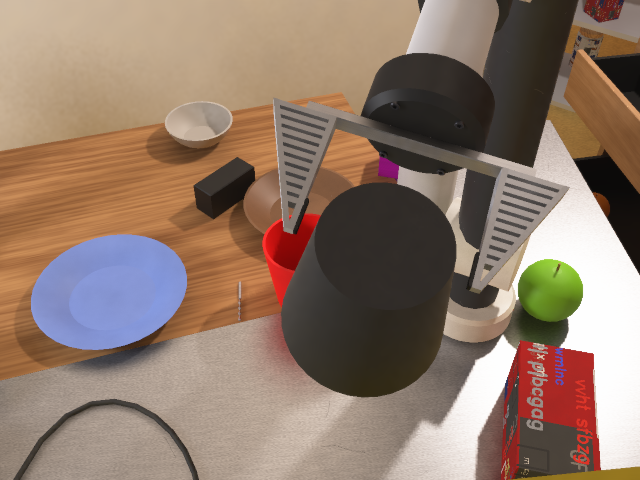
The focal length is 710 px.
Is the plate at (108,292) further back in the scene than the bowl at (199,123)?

no

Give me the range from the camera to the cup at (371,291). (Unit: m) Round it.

The depth of the cup at (371,291) is 0.29 m.

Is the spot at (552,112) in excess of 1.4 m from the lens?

yes

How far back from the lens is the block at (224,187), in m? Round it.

The block at (224,187) sits 0.86 m from the camera.

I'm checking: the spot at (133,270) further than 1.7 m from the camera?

no

